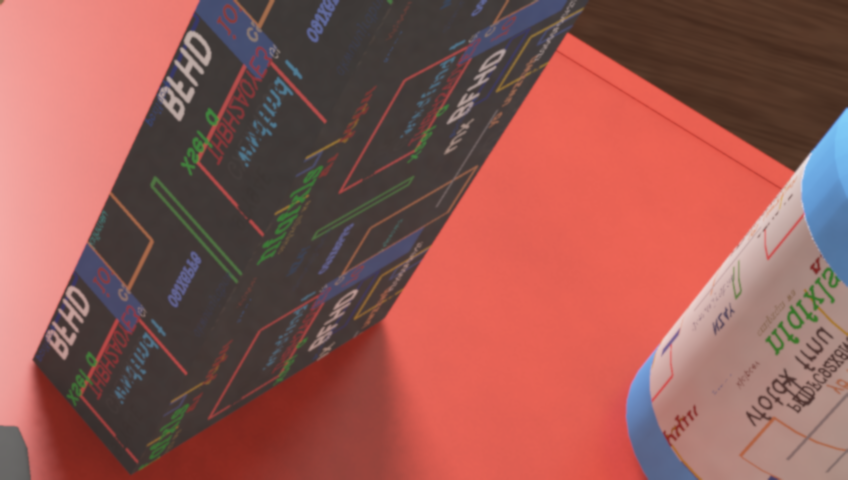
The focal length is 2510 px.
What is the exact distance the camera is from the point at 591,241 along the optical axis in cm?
71.3

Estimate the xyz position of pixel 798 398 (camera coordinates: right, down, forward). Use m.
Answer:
(0.093, 0.039, 0.620)

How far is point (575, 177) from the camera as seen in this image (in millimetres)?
725

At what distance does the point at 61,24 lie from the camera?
27.00 inches

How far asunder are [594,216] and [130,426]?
17.7 centimetres

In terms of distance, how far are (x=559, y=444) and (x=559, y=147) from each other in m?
0.105

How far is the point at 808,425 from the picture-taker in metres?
0.625

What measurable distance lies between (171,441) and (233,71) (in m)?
0.126

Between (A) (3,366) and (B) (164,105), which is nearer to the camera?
(B) (164,105)

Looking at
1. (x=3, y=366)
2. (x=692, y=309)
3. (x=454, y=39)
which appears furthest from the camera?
(x=692, y=309)

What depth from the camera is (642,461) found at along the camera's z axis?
66.9 centimetres

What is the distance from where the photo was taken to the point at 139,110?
2.225ft

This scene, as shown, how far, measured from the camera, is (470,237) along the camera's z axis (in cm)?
69.6

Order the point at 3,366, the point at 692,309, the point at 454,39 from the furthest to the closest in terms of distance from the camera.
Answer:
1. the point at 692,309
2. the point at 3,366
3. the point at 454,39

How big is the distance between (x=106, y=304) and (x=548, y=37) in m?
0.120

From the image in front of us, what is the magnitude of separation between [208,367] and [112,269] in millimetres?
32

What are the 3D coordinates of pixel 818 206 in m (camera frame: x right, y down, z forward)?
(0.094, -0.008, 0.598)

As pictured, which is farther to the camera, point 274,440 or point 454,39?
point 274,440

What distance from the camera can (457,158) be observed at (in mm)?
595

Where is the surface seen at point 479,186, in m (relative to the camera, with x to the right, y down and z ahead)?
(0.016, -0.015, 0.709)

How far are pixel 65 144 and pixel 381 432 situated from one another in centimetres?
11.3

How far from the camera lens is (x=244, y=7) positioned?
0.508 m
